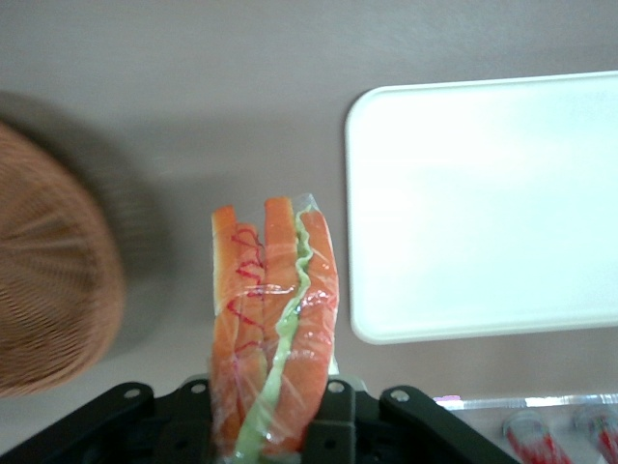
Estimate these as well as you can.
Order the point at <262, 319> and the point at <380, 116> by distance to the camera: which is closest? The point at <262, 319>
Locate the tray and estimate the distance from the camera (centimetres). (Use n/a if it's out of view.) <492, 203>, 36.3 centimeters
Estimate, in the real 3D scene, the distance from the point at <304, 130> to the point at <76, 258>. 24.9 centimeters
